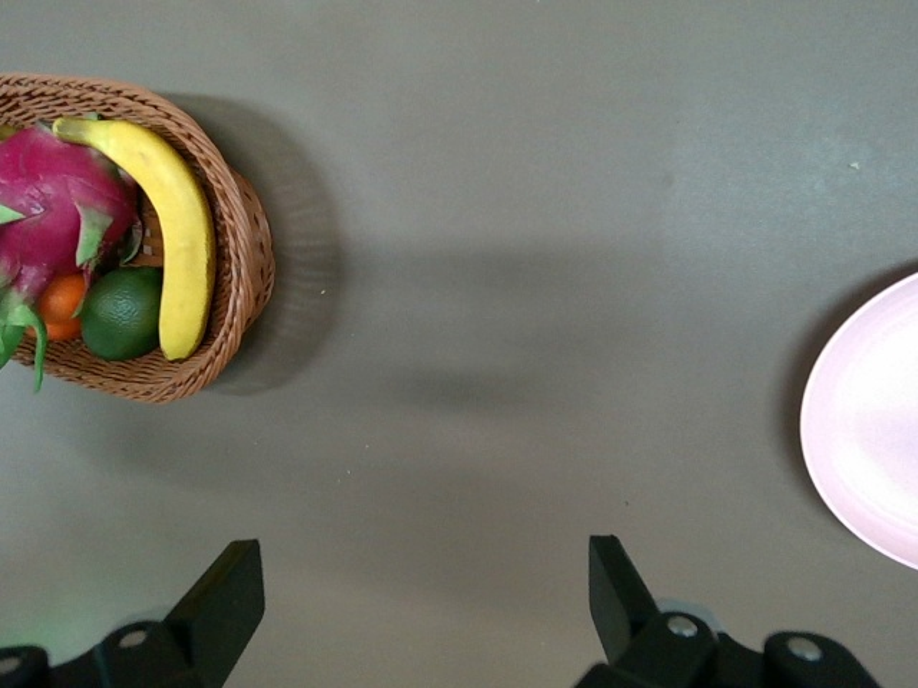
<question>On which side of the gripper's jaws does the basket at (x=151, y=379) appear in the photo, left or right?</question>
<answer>left</answer>
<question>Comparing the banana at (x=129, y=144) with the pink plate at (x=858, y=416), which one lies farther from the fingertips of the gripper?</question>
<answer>the banana</answer>
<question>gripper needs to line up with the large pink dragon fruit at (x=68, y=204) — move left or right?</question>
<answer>left</answer>
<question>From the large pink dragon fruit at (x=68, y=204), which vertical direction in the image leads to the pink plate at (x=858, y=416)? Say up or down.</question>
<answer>down</answer>
